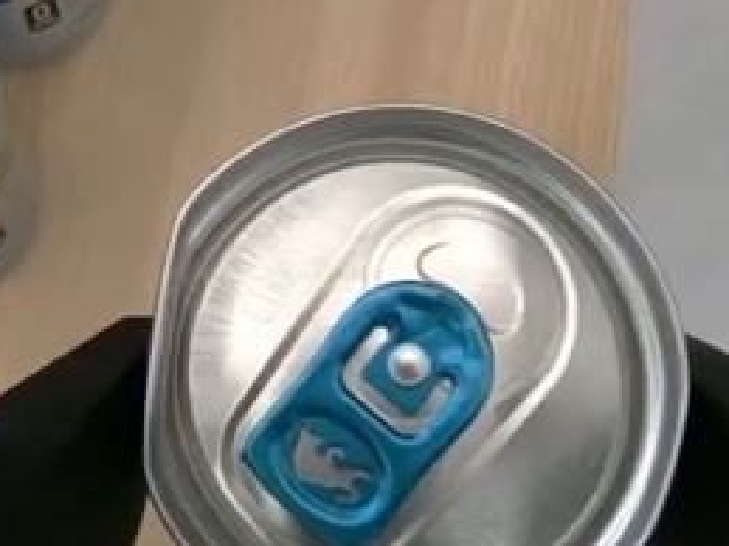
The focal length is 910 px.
Prompt: does the surface at [417, 316] exceed 5 cm in distance from the camera
Response: Yes

Prompt: does the blue-tabbed can located at [415, 384] exceed 3.9 cm in distance from the camera
Response: Yes

Prompt: does the surface at [550, 423] exceed 20 cm in distance from the camera
Response: No

Prompt: does the surface at [204, 536] exceed 20 cm in distance from the camera
Response: No

